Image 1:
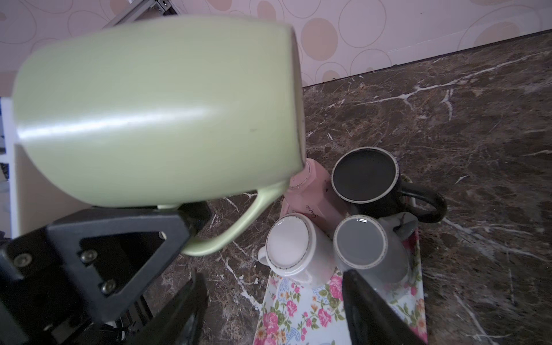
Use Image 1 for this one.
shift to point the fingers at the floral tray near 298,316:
right: 3.5 centimeters and down: 22.2 centimeters
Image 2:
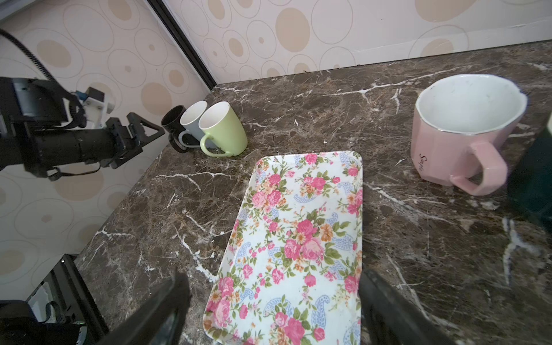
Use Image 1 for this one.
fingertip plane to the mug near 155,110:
1.0 centimeters
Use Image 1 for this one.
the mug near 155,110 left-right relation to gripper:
left
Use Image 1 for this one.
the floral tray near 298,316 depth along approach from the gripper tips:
10.2 centimeters
